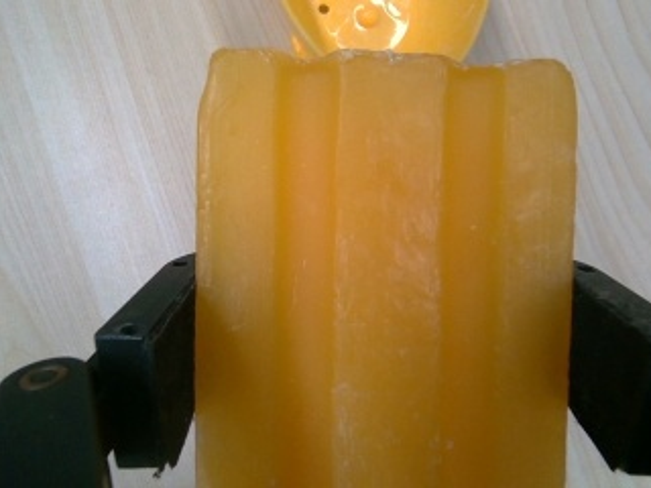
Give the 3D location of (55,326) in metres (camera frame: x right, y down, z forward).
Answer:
(-0.109, 0.033, 0.178)

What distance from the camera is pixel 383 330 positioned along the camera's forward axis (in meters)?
0.074

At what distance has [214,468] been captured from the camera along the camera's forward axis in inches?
3.01

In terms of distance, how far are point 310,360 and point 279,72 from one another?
0.050 metres

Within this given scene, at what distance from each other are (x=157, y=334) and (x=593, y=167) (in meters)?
0.198

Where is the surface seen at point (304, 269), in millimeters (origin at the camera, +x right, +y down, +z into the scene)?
(-4, 4, 75)

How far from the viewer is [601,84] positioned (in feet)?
0.647

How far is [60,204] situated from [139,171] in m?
0.035

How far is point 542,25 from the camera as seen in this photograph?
19.8cm

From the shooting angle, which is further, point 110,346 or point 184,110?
point 184,110

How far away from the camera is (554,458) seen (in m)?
0.076

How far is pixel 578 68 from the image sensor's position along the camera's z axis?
197 mm

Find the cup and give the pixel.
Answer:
(430, 25)

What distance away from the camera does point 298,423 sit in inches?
2.98

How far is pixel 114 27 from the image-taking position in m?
0.190

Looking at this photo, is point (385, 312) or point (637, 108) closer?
point (385, 312)

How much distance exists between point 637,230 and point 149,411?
0.210 metres
